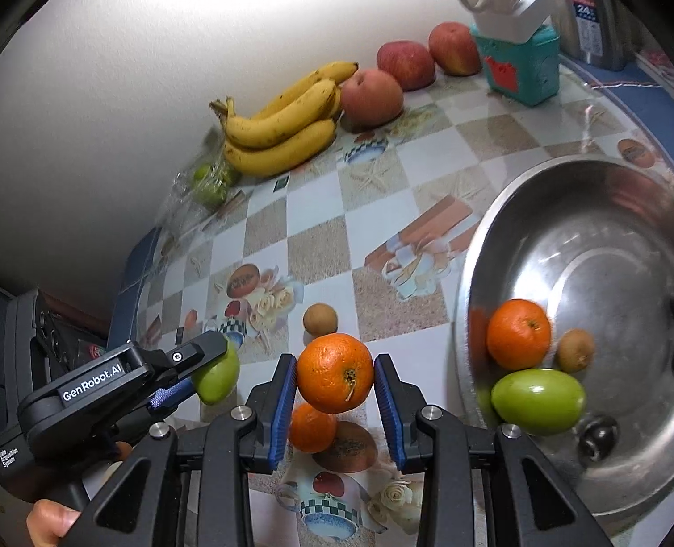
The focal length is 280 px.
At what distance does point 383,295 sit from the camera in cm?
20.4

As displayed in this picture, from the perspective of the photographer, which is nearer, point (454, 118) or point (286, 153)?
point (454, 118)

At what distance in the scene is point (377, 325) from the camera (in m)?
0.197

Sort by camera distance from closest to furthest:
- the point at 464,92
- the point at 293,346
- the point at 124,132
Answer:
1. the point at 293,346
2. the point at 464,92
3. the point at 124,132

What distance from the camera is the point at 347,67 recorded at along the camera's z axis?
0.924 feet

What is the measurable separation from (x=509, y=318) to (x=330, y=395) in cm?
10.0

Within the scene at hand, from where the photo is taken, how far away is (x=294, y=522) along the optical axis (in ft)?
0.498

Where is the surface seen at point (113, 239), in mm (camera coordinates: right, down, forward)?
(-661, -115, 610)

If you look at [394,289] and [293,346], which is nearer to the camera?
[394,289]

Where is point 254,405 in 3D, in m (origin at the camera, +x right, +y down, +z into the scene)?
(-0.027, 0.043, 0.079)

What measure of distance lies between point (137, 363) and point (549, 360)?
223 mm

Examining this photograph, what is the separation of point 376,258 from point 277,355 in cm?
12.0

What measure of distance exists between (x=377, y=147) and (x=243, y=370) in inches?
10.51

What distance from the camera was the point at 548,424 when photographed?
9.1cm

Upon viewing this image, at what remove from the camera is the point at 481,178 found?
19.7 cm

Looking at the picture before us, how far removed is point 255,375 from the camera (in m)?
0.234

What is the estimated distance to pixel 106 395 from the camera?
7.5 centimetres

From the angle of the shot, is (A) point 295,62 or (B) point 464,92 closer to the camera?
(B) point 464,92

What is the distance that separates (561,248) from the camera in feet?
0.474

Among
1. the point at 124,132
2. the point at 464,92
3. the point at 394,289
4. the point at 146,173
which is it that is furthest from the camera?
the point at 146,173

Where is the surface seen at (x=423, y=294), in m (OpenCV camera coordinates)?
(0.061, 0.014, 0.188)

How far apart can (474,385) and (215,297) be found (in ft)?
0.963

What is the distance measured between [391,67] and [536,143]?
0.197 meters
